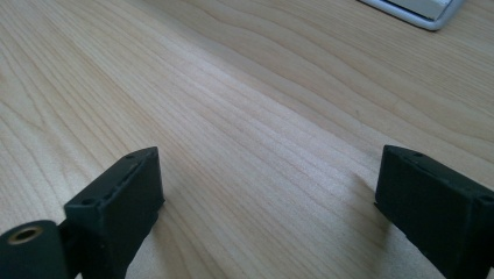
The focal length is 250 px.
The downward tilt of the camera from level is 62 degrees.
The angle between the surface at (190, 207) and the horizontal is 0 degrees.
